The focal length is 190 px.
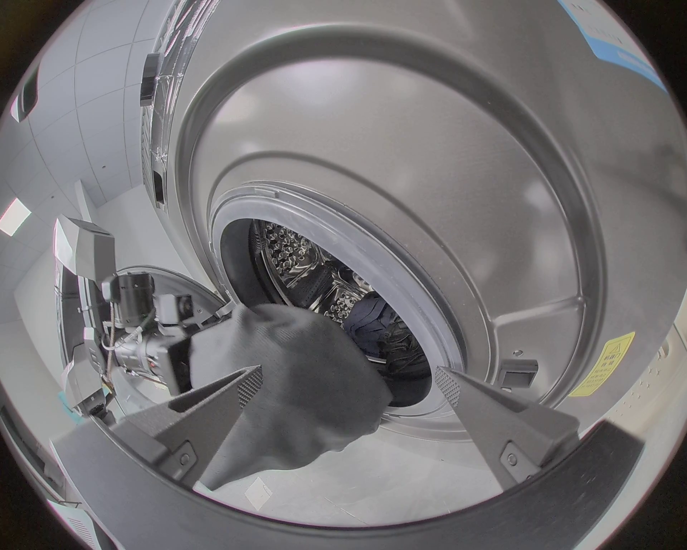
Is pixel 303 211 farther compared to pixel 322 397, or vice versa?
pixel 322 397

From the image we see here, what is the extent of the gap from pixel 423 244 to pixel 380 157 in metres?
0.04

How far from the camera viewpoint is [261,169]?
9.1cm

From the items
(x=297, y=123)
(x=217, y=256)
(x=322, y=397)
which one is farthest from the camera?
(x=217, y=256)

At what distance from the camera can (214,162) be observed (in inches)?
4.24

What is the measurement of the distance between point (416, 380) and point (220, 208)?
298mm

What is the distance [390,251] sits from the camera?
0.253 feet

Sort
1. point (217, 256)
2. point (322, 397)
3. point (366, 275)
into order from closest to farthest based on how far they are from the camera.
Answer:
point (366, 275), point (322, 397), point (217, 256)

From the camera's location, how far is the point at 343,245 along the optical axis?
0.09 meters

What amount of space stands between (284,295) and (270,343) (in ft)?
0.71

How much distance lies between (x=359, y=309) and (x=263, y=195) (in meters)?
0.36

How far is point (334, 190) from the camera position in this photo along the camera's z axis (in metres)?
0.07

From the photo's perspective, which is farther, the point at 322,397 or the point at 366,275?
the point at 322,397

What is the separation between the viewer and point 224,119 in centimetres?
7.6

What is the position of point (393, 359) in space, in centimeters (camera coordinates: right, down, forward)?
(8.4, 14.3, 29.0)

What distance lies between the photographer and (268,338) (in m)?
0.15

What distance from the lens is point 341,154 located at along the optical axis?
62 mm

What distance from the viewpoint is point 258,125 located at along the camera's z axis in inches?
2.76

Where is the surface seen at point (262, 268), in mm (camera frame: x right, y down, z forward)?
(-137, -11, 301)

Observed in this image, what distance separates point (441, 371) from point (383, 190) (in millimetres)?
101

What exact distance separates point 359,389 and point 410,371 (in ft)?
0.37

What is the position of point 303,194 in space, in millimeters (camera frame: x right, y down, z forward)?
(-19, -39, 85)

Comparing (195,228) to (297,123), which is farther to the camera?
(195,228)
